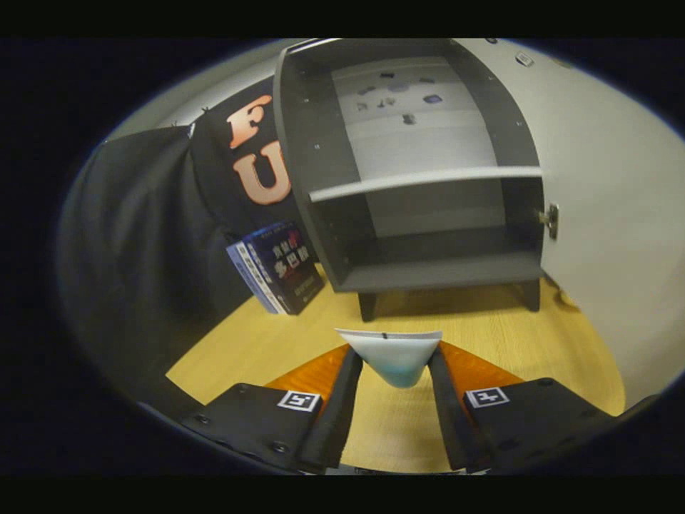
[INFO] less depth (the wooden table located at (501, 335) vs point (281, 391)): point (281, 391)
[INFO] point (322, 376) depth (inches): 4
[INFO] closer: point (293, 407) or point (221, 254): point (293, 407)
[INFO] measured depth of point (441, 325) (inches): 14
[INFO] camera-to-point (487, 378) distance (inches): 3
[INFO] sensor-to-point (394, 130) distance (inches): 21
[INFO] distance point (293, 407) to the wooden table located at (501, 335) (inches): 13
